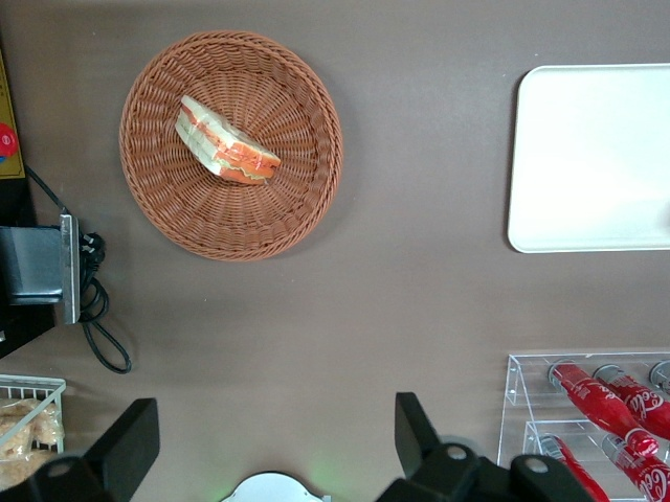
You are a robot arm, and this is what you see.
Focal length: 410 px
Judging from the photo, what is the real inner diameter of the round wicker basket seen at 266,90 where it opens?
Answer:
~27 centimetres
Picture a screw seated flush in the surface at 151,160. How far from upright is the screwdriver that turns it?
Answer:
~54°
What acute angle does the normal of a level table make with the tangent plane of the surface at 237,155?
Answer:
~42°
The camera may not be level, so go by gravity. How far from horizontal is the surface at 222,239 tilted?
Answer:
~51°
